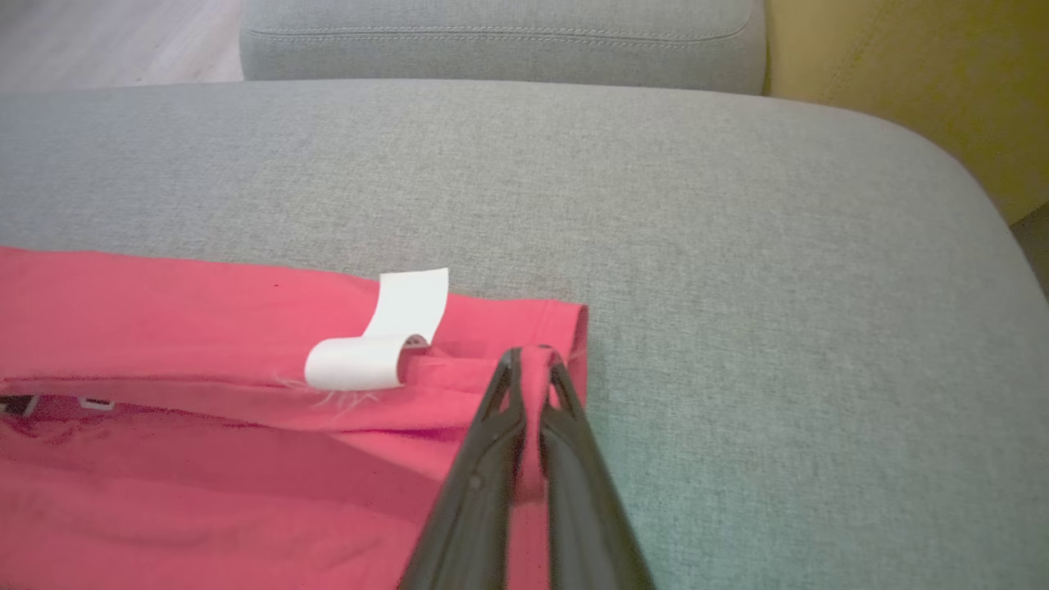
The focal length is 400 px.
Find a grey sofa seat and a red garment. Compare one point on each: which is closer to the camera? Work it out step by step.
Grey sofa seat: pixel (672, 43), depth ≈ 35.1 cm
Red garment: pixel (169, 498), depth ≈ 15.3 cm
Comparison: 15.3 < 35.1
Answer: red garment
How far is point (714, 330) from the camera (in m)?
0.180
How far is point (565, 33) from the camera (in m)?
0.354
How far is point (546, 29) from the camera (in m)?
0.356
